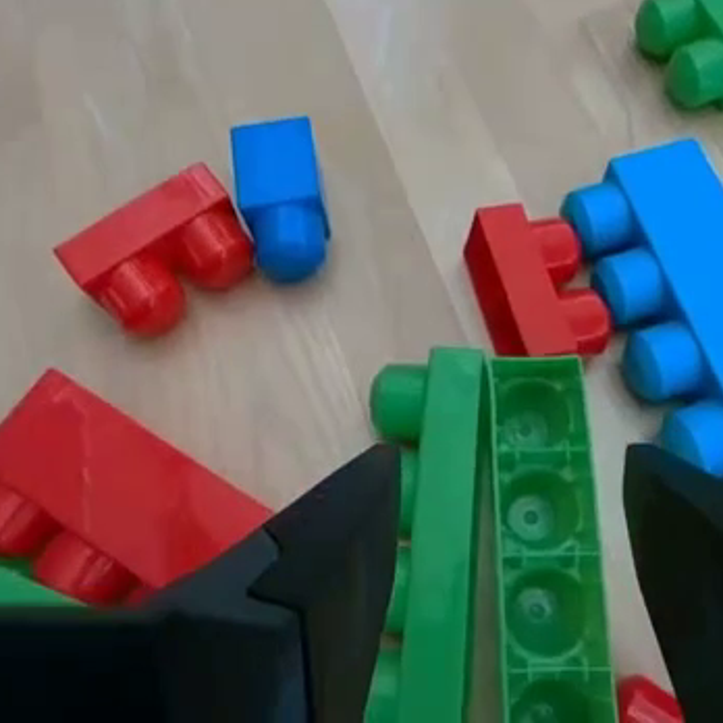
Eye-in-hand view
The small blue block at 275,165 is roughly 3.0 cm across.
